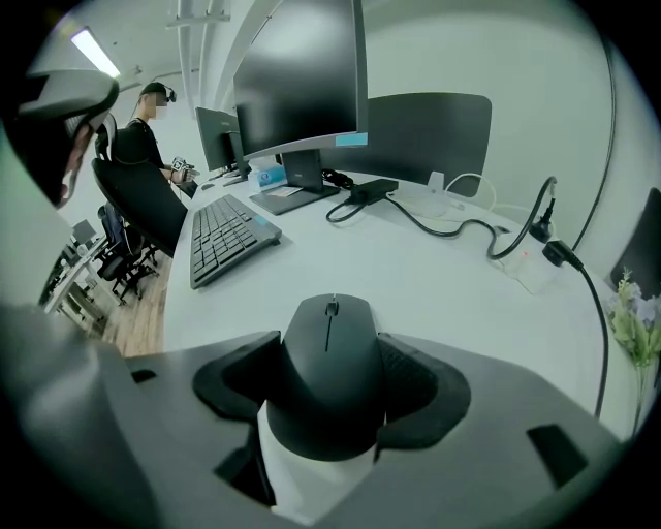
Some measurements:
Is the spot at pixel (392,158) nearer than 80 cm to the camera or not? yes
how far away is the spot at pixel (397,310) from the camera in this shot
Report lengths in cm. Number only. 12.4
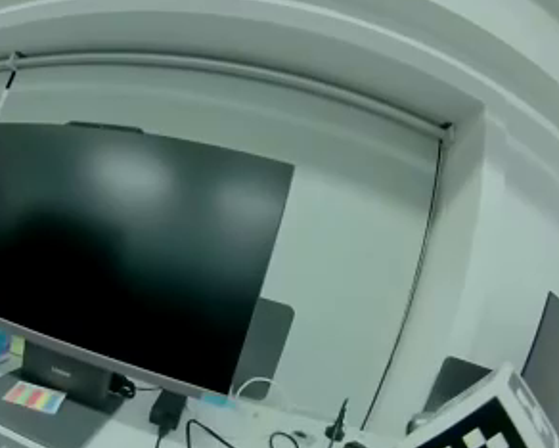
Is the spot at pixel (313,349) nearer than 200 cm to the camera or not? yes
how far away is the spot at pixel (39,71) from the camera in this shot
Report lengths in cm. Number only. 95.8
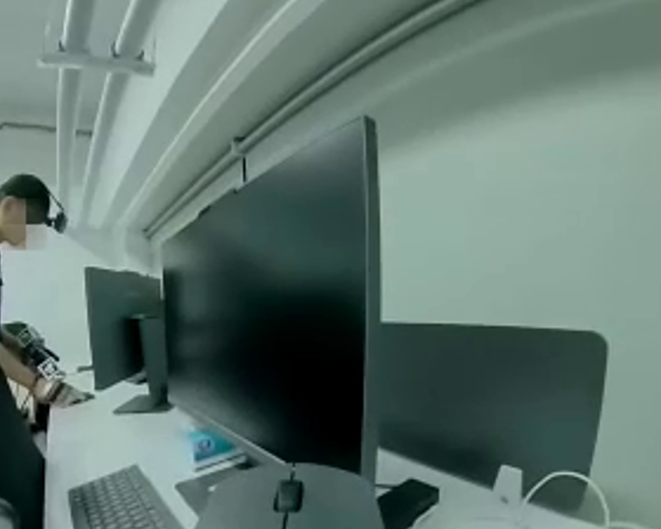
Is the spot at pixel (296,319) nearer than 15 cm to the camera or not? no
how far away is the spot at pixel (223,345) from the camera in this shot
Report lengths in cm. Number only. 43.6
